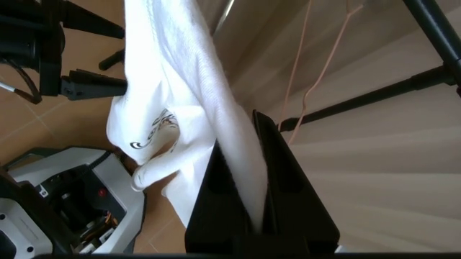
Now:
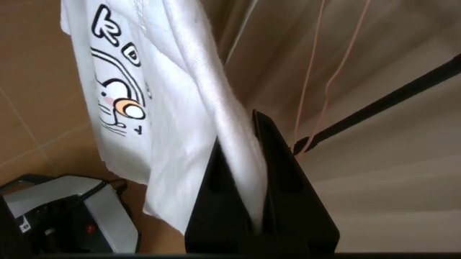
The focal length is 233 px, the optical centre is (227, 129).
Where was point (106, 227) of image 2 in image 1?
[115, 190]
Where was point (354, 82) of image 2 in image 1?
[339, 63]
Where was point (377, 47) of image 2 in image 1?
[361, 34]
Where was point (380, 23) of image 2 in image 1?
[367, 12]
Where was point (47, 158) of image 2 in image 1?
[48, 128]
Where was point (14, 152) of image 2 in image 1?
[15, 124]
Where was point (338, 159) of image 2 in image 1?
[320, 128]
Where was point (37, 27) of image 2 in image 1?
out of view
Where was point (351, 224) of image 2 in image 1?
[329, 181]
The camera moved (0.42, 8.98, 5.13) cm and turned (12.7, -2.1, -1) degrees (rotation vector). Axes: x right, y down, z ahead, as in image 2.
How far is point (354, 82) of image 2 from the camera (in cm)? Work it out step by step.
Same point in image 1: (339, 63)
Lens distortion: small
With the camera's turn undone = (339, 63) rotated by (-12.7, 2.1, 1) degrees = (346, 118)
Shift in y = 118 - 82 = 36 px
Pixels from centre = 118 - 129 = -11 px
Depth = (focal length * move down - pixels from centre * move ahead) / shift = (233 * 8.98 - (-11) * 5.13) / 36 = (2092.34 - (-56.43)) / 36 = 2148.77 / 36 = 59.7 cm
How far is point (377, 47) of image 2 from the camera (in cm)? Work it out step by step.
Same point in image 1: (361, 34)
Lens distortion: small
With the camera's turn undone = (361, 34) rotated by (-12.7, 2.1, 1) degrees = (365, 91)
Shift in y = 91 - 47 = 44 px
Pixels from centre = 91 - 129 = -38 px
Depth = (focal length * move down - pixels from centre * move ahead) / shift = (233 * 8.98 - (-38) * 5.13) / 44 = (2092.34 - (-194.94)) / 44 = 2287.28 / 44 = 52.0 cm
